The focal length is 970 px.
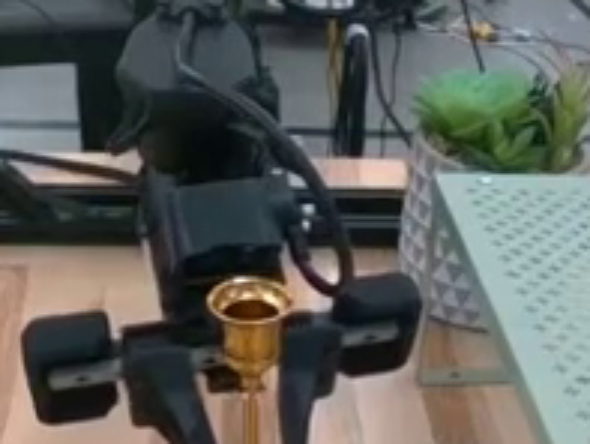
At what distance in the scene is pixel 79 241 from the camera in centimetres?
79.2

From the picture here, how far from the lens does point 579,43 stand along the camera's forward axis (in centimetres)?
375.3

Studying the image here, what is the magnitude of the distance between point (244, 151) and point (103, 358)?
12.0 cm

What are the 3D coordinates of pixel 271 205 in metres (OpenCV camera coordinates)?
(-0.010, -0.007, 0.453)

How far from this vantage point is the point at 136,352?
44.2cm

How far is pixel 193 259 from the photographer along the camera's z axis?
1.457 ft

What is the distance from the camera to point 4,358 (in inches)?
25.77

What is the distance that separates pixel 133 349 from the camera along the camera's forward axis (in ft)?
1.457

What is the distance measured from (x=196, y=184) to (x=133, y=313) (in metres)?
0.250

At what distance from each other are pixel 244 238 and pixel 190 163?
6.0 cm

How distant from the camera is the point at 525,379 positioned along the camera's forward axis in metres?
0.399

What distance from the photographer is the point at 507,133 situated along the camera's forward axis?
66.7cm

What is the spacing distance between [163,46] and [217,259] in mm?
101

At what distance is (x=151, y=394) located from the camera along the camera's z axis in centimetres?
43.4

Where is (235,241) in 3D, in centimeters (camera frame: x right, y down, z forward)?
(-2.6, 1.0, 44.2)

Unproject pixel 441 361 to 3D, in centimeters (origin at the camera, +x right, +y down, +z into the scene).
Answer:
(10.3, 9.7, 66.8)
